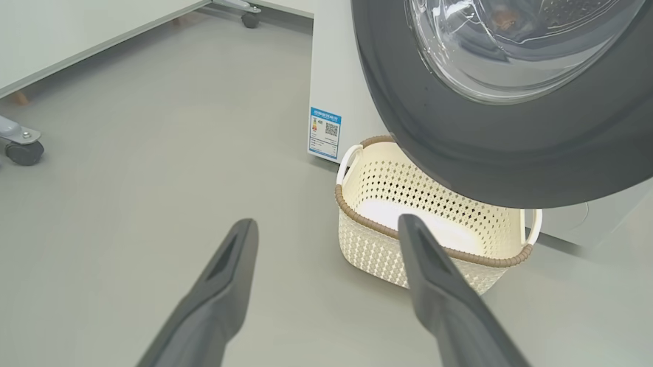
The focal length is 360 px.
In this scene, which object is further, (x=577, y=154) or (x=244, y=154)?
(x=244, y=154)

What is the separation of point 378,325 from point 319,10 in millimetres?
482

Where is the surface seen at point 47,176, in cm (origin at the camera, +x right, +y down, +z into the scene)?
(-53.5, -1.2, 67.3)

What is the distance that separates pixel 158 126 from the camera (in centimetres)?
81.0

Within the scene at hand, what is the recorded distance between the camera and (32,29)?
0.757 m

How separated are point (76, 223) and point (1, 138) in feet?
0.945

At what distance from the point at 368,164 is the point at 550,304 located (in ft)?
1.180

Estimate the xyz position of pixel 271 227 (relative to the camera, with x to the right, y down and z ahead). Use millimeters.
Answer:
(-95, 77, 633)

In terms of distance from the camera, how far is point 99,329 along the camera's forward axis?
483mm

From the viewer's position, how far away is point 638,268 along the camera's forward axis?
64.7cm

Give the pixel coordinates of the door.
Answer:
(512,153)

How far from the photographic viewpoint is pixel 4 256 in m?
0.544

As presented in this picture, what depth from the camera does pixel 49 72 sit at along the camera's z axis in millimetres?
833

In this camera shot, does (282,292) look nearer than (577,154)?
No

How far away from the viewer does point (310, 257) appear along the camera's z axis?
597 mm

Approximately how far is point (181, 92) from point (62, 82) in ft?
1.072

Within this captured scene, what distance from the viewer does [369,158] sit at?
24.71 inches

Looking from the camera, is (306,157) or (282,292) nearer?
(282,292)
